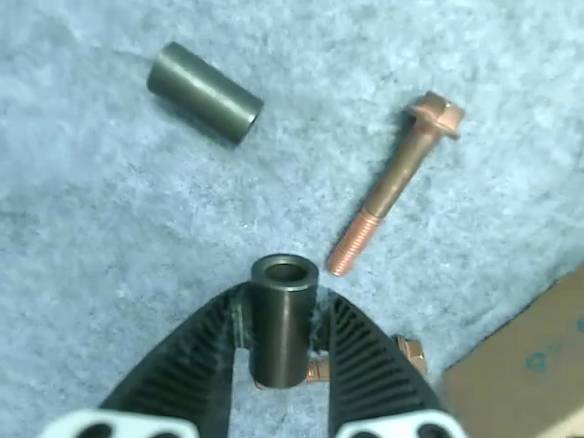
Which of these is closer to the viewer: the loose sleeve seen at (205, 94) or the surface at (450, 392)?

The loose sleeve seen at (205, 94) is in front.

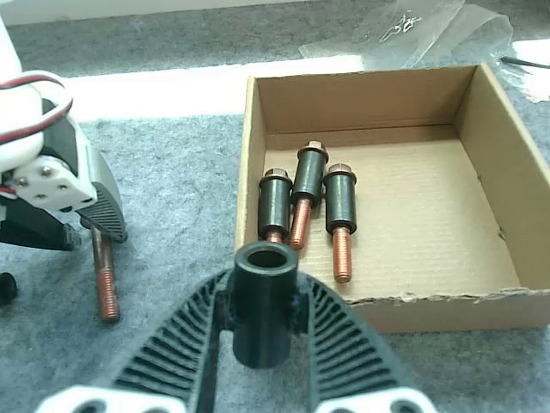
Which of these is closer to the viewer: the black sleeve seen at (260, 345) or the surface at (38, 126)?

The black sleeve seen at (260, 345) is in front.

